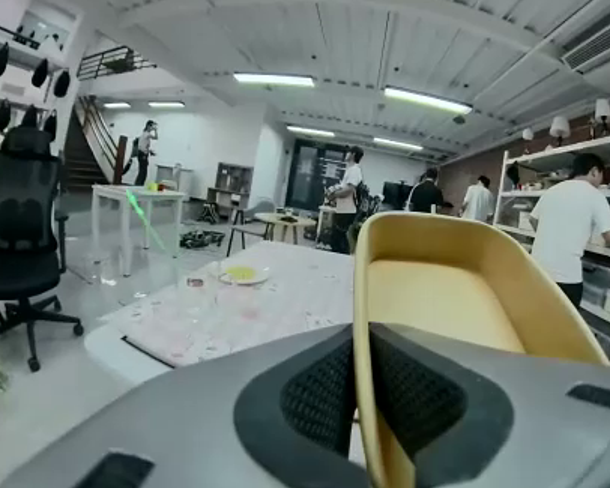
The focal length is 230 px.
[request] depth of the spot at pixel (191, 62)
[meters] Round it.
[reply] 3.33 meters
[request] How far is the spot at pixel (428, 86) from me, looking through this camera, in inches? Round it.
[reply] 101 inches
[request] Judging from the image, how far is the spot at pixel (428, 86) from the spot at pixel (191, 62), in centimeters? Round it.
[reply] 415 centimeters
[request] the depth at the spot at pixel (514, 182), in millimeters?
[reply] 1823 millimeters
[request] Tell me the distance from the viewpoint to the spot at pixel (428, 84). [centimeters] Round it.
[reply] 253 centimeters
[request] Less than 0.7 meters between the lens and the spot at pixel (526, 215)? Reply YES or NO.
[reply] NO
